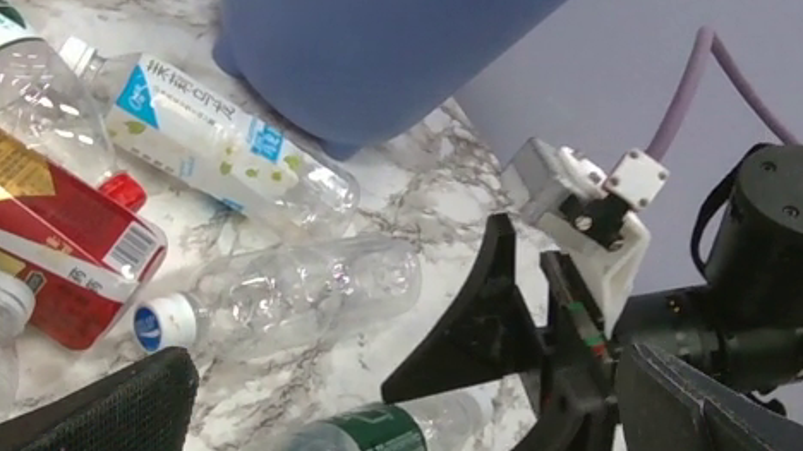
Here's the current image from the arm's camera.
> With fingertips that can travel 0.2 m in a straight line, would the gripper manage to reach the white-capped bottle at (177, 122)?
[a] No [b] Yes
a
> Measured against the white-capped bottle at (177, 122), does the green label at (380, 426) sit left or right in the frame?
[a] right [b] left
a
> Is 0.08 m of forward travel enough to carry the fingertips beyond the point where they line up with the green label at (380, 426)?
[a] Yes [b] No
b
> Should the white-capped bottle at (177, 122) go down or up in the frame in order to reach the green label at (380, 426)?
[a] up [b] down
b
